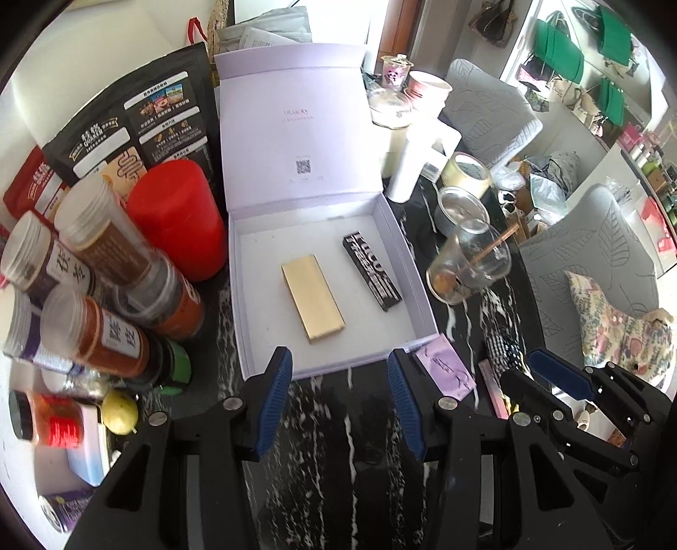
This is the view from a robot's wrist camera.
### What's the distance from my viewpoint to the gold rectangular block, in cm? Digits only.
29.9

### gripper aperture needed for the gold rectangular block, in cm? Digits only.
4.5

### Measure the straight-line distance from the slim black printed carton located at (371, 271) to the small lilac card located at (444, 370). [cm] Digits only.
16.5

